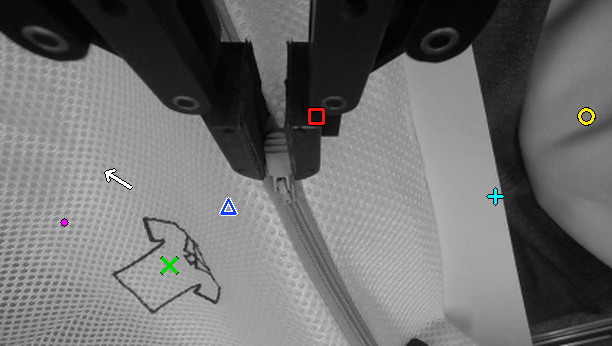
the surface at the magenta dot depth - 16.6 centimeters
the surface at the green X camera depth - 17.2 centimeters
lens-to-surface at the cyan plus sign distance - 16.5 centimeters
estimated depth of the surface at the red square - 7.4 centimeters
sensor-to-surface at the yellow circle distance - 20.0 centimeters
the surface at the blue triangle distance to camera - 12.4 centimeters
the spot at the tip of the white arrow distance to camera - 15.1 centimeters
